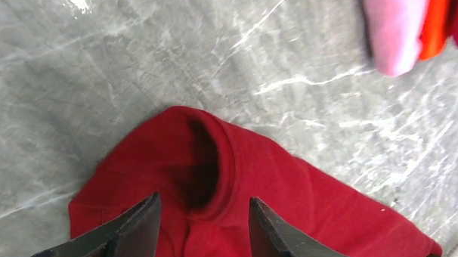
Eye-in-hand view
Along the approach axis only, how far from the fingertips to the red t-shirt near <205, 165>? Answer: The gripper's remaining advance to be level with the red t-shirt near <205, 165> is 34 millimetres.
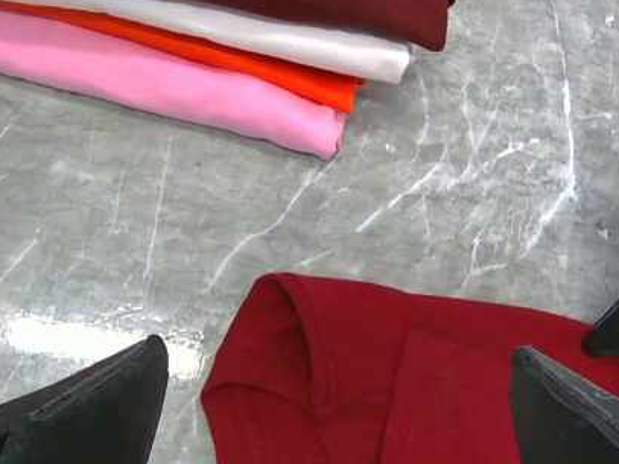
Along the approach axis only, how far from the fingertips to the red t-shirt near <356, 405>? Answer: The gripper's remaining advance to be level with the red t-shirt near <356, 405> is 87 millimetres.
